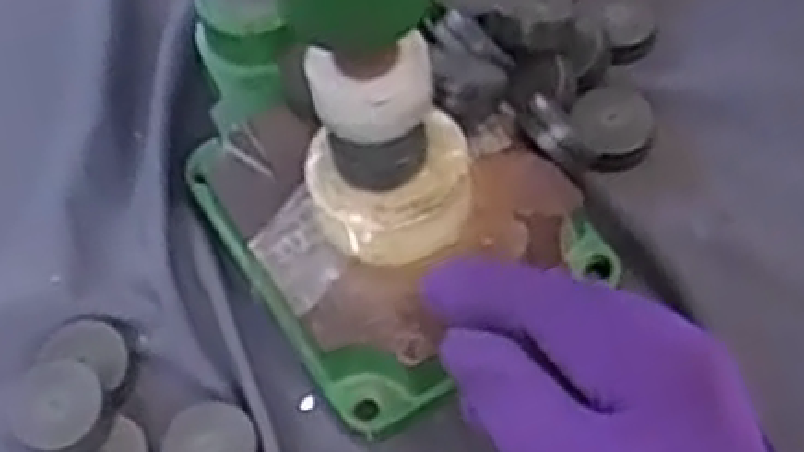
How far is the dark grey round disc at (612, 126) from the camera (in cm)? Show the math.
Endpoints: (611, 82), (611, 171)
Actual span ≈ 3.4 cm
Apparent span = 171 − 82 = 89 px
Focal length ≈ 1220 px
Distance = focal length × actual span ÷ apparent span = 1220 × 3.4 ÷ 89 = 46.6 cm
